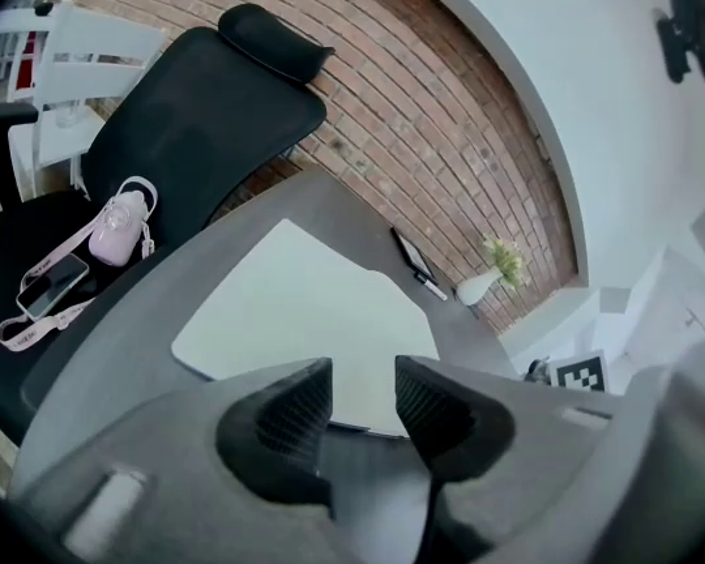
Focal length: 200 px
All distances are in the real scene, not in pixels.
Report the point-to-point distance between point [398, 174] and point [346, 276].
518 mm.
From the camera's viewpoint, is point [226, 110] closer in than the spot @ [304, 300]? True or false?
False.
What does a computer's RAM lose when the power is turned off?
The data stored in it
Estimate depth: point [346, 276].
261 mm.
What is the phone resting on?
The black chair's seat
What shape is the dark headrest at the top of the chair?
It is a wide, curved shape with rounded edges.
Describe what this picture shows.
A gripper is held over a grey table with a pale flat mat on it, beside a black chair holding a pink bottle-like item and a phone, with a brick wall behind.
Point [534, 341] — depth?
958 mm.
